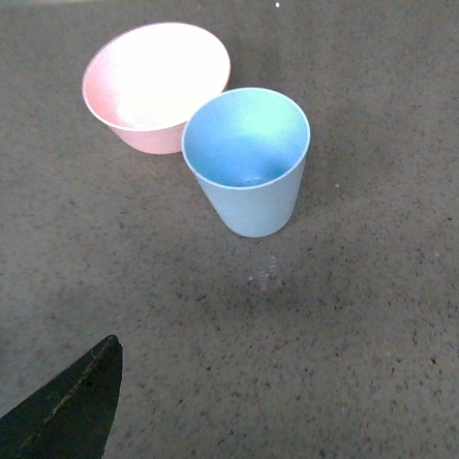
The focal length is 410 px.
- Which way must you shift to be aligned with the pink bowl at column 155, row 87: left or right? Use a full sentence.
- Horizontally, the pink bowl at column 155, row 87 is offset from the gripper to the left.
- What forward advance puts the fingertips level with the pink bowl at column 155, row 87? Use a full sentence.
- In the gripper's forward direction, the gap from the tips to the pink bowl at column 155, row 87 measures 33cm.
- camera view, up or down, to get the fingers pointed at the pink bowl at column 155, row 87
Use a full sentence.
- In image space, the end effector points at the pink bowl at column 155, row 87 after moving up.
